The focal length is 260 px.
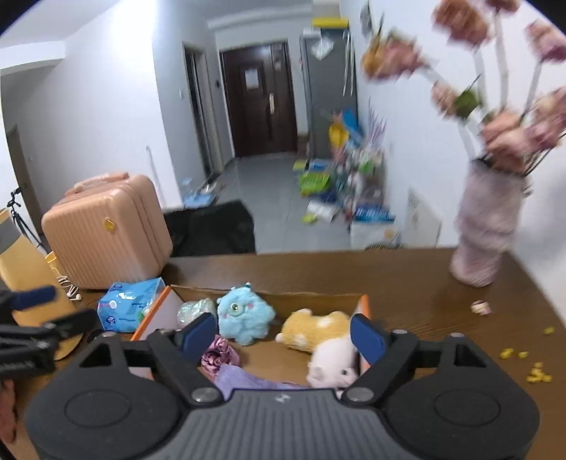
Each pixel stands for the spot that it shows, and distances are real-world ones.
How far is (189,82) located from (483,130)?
3.65 m

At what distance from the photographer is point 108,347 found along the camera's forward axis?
73mm

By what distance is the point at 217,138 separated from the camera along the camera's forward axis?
3.62 meters

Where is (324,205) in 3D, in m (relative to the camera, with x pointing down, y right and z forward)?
(-0.478, 0.374, 2.430)

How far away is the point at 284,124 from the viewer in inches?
161.40

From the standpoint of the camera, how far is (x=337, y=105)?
95.70 inches

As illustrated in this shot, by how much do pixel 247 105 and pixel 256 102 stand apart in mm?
180

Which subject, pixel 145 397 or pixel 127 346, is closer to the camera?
pixel 145 397

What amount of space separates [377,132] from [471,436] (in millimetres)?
2177

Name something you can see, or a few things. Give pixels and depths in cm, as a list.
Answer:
- orange plush (315, 331): 34.6 cm
- blue plush monster (244, 315): 38.0 cm
- cardboard box (318, 301): 38.3 cm

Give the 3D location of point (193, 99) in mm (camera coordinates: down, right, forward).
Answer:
(-2108, -1233, 2962)

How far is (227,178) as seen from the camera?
3.66m

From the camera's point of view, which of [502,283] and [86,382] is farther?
[502,283]

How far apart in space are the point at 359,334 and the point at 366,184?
1.96m

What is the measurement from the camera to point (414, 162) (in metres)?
1.23

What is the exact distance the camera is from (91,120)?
83.05 inches

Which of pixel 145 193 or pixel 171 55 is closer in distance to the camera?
pixel 145 193

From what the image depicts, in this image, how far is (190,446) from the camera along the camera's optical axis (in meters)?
0.04
